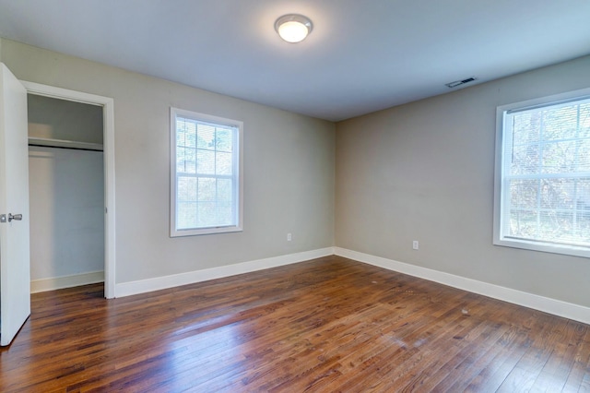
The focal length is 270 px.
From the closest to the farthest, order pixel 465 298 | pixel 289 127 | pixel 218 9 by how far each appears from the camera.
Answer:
pixel 218 9 → pixel 465 298 → pixel 289 127

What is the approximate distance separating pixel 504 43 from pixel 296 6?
6.15 feet

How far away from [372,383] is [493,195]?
2604 millimetres

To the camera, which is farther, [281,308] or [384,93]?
[384,93]

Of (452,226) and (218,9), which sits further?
(452,226)

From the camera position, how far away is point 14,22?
2148mm

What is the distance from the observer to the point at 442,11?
196cm

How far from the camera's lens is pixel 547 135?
2.81 m

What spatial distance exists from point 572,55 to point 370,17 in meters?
2.11

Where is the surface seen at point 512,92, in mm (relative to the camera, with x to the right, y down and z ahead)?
(2402, -1147, 2975)

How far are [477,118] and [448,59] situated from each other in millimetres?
1005

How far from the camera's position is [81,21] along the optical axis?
2.14 metres

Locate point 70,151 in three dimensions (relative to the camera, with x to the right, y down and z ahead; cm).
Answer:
(-279, -56, 334)

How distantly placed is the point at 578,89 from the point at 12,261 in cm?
517

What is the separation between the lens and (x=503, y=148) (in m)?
3.05

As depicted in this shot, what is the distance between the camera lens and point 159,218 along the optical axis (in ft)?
10.6

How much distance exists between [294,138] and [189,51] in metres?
2.27

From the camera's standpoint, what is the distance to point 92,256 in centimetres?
350

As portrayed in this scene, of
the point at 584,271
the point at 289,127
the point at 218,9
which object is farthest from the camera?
the point at 289,127

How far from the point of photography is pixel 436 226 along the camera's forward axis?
367 centimetres

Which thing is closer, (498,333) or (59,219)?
(498,333)

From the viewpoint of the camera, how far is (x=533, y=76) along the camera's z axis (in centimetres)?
284

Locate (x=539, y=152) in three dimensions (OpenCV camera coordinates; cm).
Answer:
(259, -46, 284)
